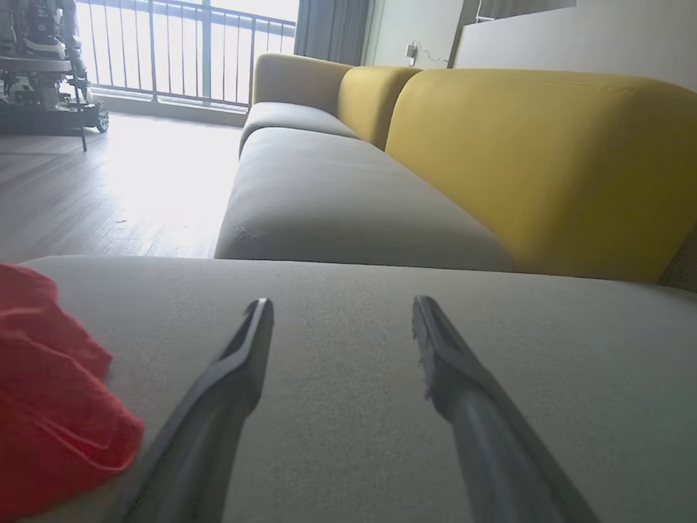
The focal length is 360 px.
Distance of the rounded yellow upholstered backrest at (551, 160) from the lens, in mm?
About 693 mm from the camera.
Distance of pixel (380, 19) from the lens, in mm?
About 2845 mm from the camera.
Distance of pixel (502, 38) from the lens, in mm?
About 1400 mm from the camera.
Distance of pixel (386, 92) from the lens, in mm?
About 1646 mm from the camera.
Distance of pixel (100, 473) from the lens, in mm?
About 166 mm from the camera.
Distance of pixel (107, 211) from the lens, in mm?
About 1346 mm from the camera.
